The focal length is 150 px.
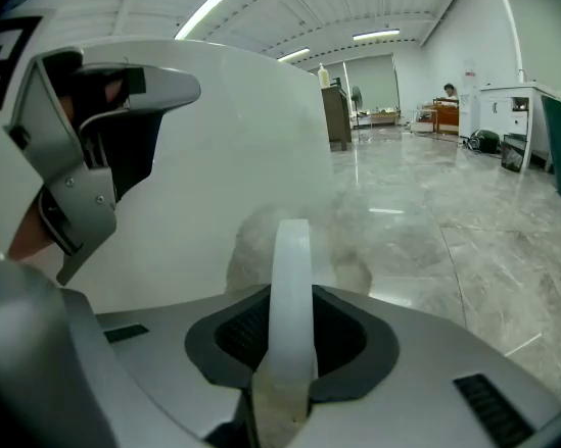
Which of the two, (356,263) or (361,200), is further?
(361,200)

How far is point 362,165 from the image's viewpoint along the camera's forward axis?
1.050 meters

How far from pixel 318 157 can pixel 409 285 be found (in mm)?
502

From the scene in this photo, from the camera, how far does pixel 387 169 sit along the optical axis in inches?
34.25

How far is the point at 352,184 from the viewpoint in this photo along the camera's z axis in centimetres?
82.0

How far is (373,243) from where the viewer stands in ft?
1.403

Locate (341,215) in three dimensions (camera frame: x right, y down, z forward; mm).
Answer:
(247, -31, 594)

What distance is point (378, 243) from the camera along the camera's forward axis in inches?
16.50

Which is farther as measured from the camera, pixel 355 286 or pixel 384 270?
pixel 384 270

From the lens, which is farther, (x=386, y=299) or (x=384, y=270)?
(x=384, y=270)

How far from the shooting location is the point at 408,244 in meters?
0.374

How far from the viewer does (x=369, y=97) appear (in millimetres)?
3656

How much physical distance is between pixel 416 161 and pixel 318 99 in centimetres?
97.6

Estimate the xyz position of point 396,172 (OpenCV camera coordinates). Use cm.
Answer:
(74.0, -31.9, 79.8)

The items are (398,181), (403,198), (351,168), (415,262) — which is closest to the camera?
(415,262)

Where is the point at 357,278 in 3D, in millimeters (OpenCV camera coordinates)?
(156, 115, 292)

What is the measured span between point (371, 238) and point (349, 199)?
29.4cm

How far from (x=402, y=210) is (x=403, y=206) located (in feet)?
0.116

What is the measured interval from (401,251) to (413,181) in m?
0.589

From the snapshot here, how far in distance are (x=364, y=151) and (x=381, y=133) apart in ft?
6.127

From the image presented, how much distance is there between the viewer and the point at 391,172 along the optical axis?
0.815m

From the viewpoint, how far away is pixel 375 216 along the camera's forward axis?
0.525 m

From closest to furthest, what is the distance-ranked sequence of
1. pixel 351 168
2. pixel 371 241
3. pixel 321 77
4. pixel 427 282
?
pixel 427 282
pixel 371 241
pixel 351 168
pixel 321 77
